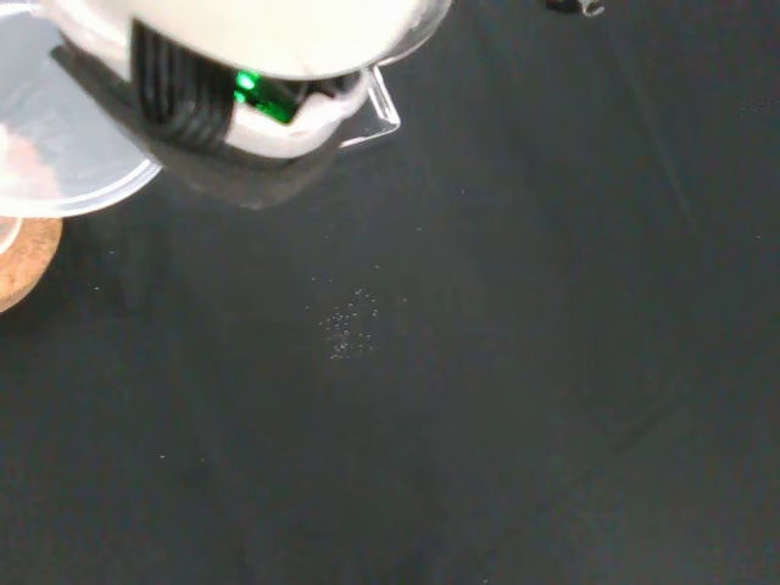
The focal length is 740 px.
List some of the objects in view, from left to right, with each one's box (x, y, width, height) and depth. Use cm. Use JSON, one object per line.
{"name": "round cork coaster", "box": [0, 218, 63, 94], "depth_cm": 28.6}
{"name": "clear plastic bowl", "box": [0, 0, 161, 217], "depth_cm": 19.8}

